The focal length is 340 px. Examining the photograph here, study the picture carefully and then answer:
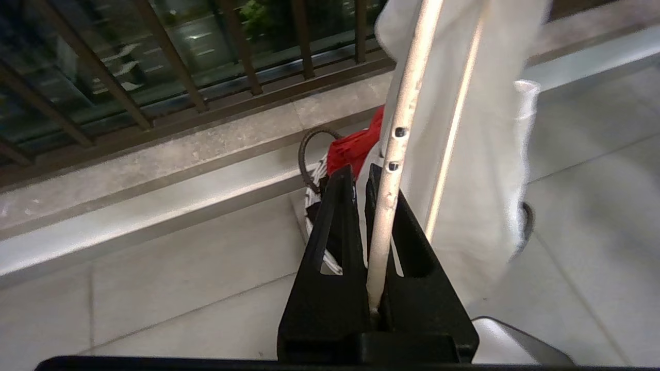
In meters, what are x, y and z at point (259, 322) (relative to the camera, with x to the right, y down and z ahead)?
(-0.180, 0.330, 0.829)

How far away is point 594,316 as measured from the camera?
806 millimetres

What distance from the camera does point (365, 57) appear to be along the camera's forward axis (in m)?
0.798

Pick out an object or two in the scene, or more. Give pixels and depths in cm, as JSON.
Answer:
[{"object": "red cloth", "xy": [356, 147], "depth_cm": 66.5}]

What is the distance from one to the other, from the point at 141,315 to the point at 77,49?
2.063ft

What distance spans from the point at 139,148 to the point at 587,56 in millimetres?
1259

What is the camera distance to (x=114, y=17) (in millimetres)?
607

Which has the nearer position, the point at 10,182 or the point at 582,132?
the point at 10,182

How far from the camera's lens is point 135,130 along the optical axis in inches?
30.77

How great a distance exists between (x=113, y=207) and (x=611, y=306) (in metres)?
1.252

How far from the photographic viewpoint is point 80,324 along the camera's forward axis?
2.774 ft

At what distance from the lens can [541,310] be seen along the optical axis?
81.9 cm

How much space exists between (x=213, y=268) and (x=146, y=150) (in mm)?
349

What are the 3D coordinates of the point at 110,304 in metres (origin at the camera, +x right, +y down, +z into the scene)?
(-0.580, 0.301, 0.868)

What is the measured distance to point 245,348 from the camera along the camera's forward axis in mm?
802

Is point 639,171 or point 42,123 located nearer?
point 42,123

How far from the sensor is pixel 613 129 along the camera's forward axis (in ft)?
3.449
